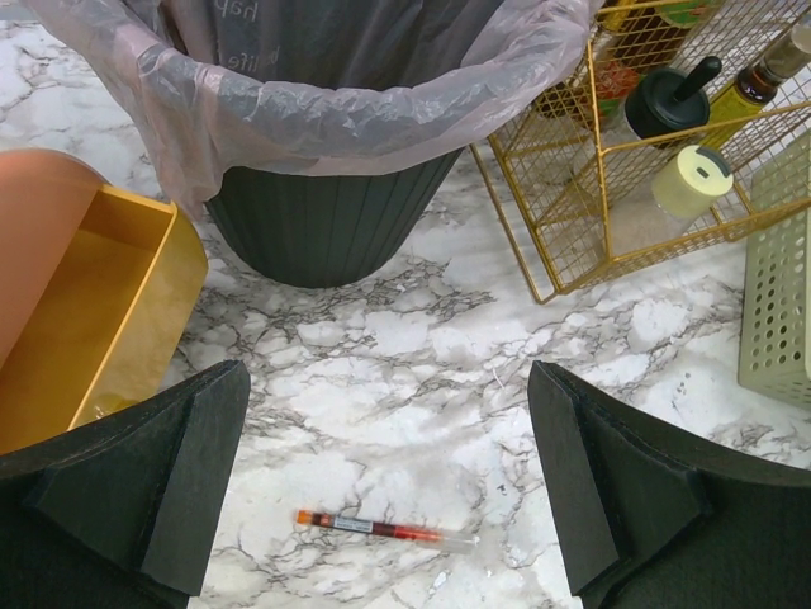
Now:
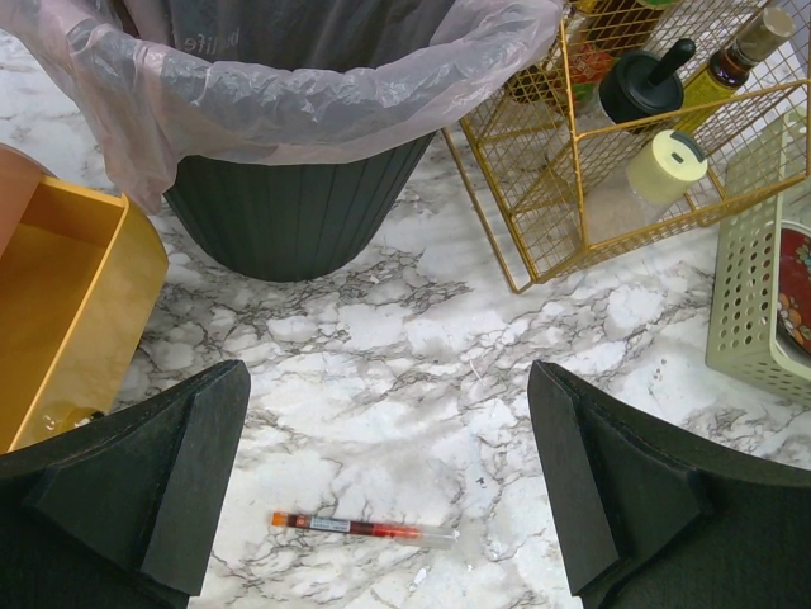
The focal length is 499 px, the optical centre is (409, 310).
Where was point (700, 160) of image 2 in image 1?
[725, 175]
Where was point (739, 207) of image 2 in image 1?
[767, 222]
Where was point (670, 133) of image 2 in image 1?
[696, 149]
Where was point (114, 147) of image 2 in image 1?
[169, 158]
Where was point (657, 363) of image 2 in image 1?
[681, 377]
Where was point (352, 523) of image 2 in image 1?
[375, 524]
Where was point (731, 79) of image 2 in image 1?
[759, 95]
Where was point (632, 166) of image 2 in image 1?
[658, 181]
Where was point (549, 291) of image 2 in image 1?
[572, 302]
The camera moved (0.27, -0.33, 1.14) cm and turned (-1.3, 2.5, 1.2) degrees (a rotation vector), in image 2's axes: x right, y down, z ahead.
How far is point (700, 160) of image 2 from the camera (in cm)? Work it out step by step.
Match in image 1: (725, 175)
Lens distortion: small
Without the rotation = (725, 175) rotated by (1.3, -2.5, -1.2) degrees = (694, 160)
Parallax in x = 694 - 700 = -6 px, too small to triangulate
Estimated depth ≈ 37.3 cm
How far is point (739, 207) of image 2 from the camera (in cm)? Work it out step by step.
Match in image 1: (767, 222)
Lens distortion: small
Without the rotation = (767, 222) rotated by (1.3, -2.5, -1.2) degrees = (734, 206)
Parallax in x = 734 - 739 = -5 px, too small to triangulate
Estimated depth ≈ 50.3 cm
